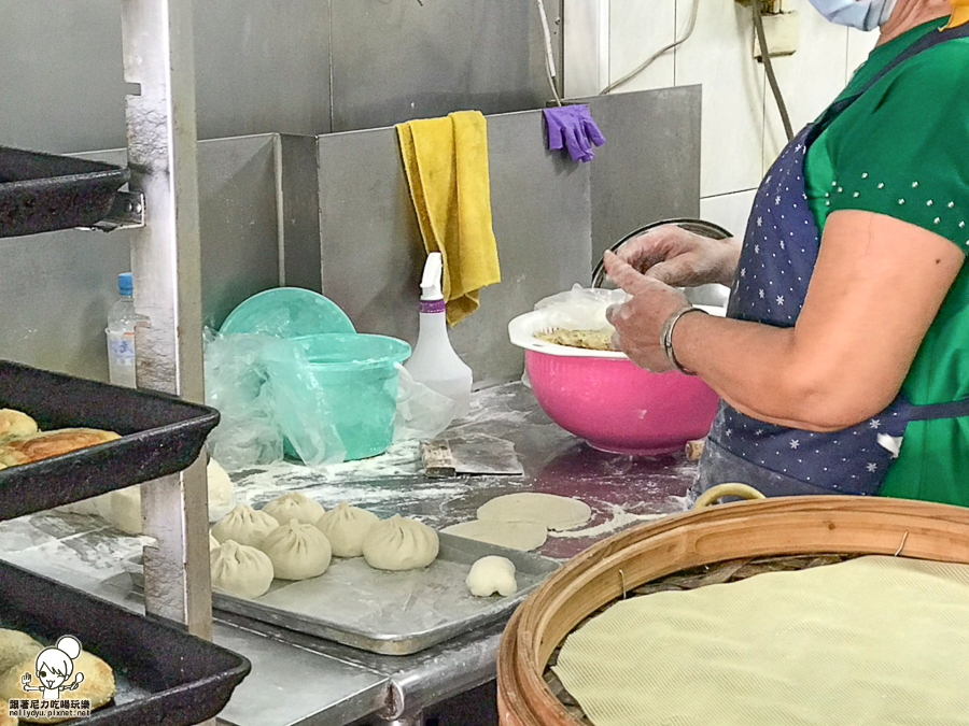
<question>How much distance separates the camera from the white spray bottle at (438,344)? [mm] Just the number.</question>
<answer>2856</answer>
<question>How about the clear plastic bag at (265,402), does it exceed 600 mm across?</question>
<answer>no</answer>
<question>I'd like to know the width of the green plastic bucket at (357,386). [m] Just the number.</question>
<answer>0.181</answer>
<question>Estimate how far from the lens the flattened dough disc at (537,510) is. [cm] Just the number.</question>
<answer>247.4</answer>
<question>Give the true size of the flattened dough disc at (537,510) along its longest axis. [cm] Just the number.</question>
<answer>14.4</answer>
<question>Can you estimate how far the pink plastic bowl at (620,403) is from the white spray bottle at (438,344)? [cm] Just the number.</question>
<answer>34.8</answer>
